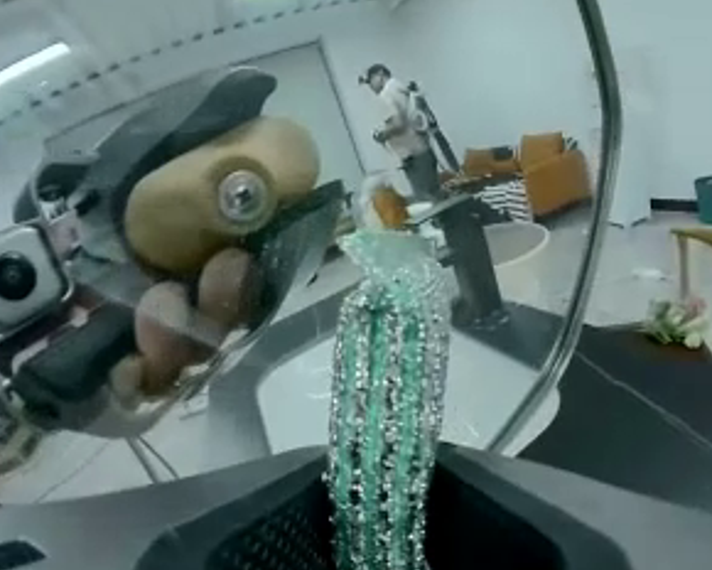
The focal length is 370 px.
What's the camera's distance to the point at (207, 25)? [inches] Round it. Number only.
130
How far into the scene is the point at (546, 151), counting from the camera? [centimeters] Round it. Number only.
283
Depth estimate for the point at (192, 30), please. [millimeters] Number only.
3289
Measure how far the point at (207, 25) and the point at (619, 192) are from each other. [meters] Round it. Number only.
4.20
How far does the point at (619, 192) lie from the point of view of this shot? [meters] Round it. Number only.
2.18
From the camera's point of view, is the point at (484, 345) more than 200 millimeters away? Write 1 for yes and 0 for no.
1
